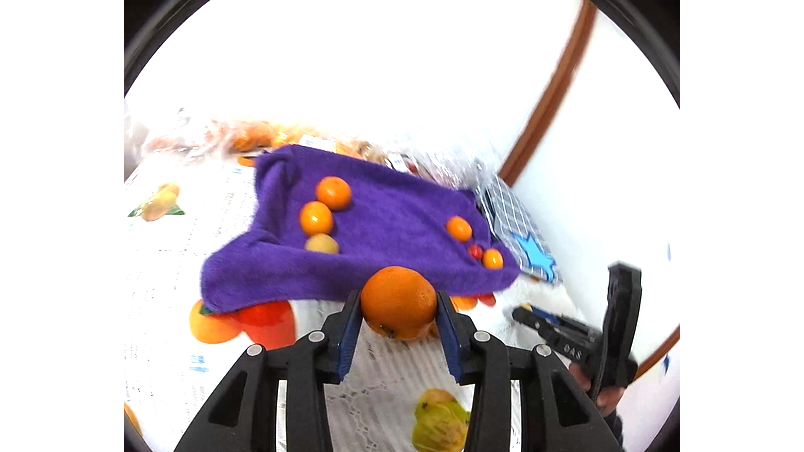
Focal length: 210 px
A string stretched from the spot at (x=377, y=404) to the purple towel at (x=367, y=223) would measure 19.2 cm.
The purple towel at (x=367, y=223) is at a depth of 25.0 cm.
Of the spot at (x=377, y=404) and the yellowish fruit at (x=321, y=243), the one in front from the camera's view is the spot at (x=377, y=404).
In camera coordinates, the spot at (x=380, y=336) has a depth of 15.8 cm.
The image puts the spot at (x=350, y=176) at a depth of 30.5 cm.
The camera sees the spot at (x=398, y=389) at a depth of 12.7 cm.
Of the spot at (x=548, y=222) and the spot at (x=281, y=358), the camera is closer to the spot at (x=281, y=358).
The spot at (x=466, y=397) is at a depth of 13.8 cm.
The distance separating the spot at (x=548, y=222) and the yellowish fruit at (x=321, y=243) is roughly 69.7 cm.
